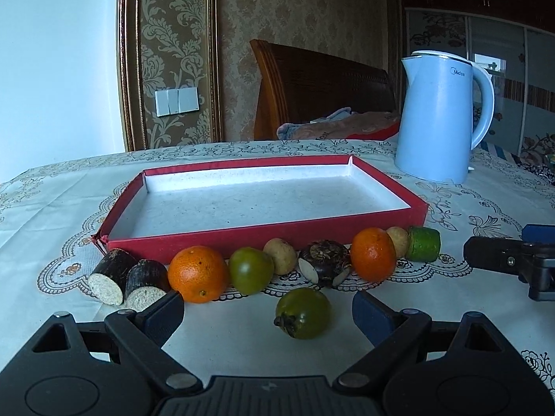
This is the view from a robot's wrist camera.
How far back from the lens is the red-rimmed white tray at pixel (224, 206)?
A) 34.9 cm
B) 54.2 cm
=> A) 34.9 cm
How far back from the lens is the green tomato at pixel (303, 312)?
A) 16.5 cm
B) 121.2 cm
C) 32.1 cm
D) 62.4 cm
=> A) 16.5 cm
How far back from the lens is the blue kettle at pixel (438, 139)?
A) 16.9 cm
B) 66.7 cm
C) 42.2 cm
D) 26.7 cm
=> C) 42.2 cm
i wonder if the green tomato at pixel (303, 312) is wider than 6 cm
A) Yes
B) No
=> B) No
